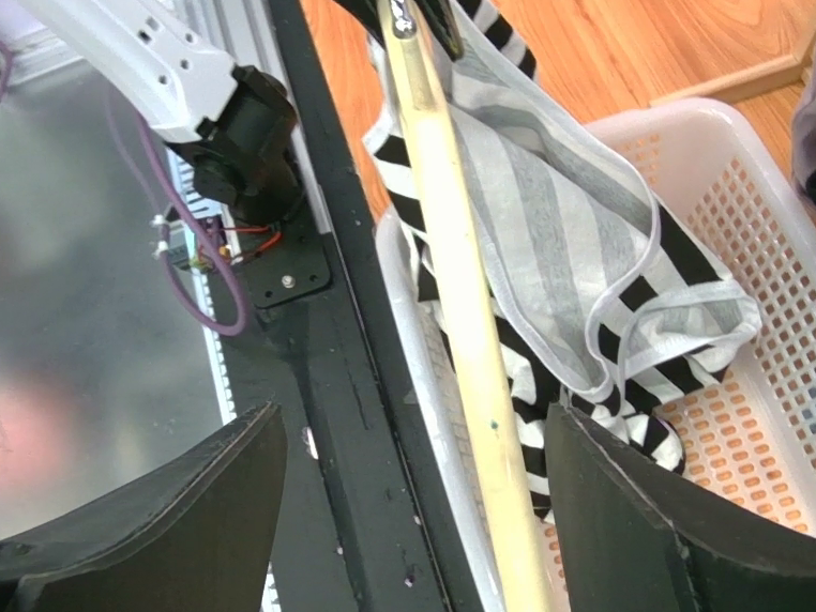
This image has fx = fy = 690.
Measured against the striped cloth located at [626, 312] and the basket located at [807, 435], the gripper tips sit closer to the striped cloth.
